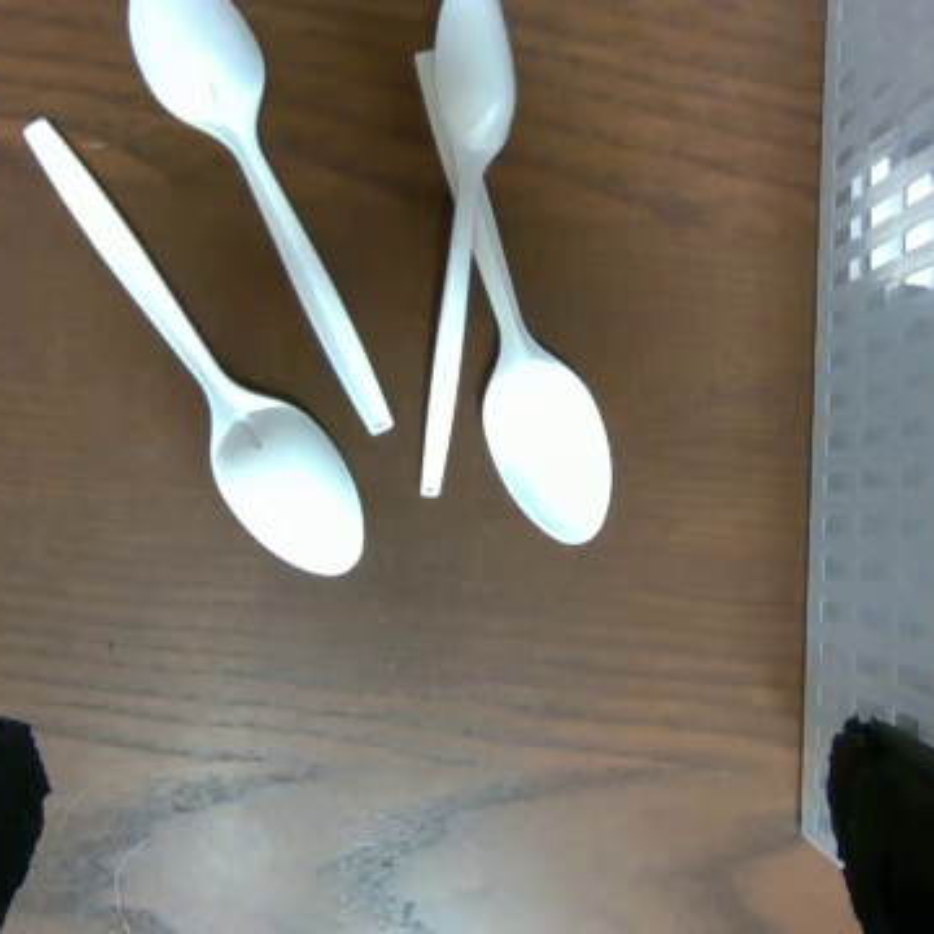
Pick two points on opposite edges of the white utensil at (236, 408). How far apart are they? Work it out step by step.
Physical size ≈ 16.9 cm
Edge pixels: (44, 119), (344, 570)
Apparent size = √((344 - 44)² + (570 - 119)²) = 542 px
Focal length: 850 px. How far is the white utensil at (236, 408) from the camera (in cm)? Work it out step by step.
Distance = focal length · physical size / apparent size = 850 · 16.9 / 542 = 26.5 cm
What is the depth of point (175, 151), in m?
0.266
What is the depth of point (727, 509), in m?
0.281
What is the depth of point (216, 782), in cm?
25.8
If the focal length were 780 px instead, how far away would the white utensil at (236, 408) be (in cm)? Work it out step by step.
Distance = focal length · physical size / apparent size = 780 · 16.9 / 542 = 24.3 cm
